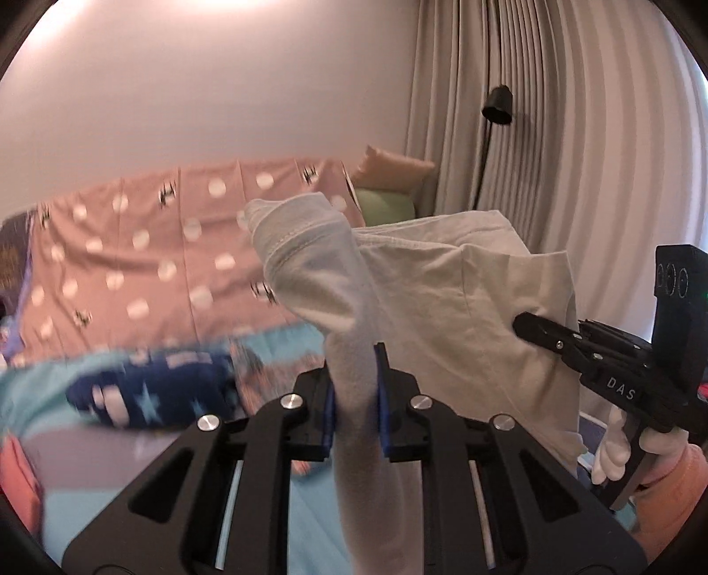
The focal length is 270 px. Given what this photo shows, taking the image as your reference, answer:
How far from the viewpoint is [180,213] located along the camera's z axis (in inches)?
32.08

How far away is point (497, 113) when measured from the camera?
2.589ft

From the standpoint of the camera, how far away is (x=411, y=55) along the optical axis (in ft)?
3.956

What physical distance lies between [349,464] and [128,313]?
790mm

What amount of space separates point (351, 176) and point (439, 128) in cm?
56.6

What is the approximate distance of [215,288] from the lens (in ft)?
2.432

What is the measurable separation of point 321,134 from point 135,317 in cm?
107.7

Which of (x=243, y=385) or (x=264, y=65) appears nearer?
(x=243, y=385)

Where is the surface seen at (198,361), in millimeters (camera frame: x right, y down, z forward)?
(-260, 136, 389)

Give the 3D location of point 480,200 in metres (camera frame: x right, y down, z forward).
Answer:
(0.592, -0.372, 1.136)

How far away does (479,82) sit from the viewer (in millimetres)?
954

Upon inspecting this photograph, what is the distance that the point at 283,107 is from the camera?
3.297ft

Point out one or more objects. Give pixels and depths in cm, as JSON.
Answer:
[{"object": "pleated curtain", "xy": [553, 132], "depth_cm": 75.5}, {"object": "black lamp", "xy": [498, 106], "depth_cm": 74.1}]

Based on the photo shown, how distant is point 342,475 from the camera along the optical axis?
0.293ft

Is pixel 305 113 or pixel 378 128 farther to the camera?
pixel 378 128

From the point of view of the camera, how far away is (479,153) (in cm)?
108.1

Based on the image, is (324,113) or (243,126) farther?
(324,113)

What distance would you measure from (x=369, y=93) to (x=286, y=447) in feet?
5.034
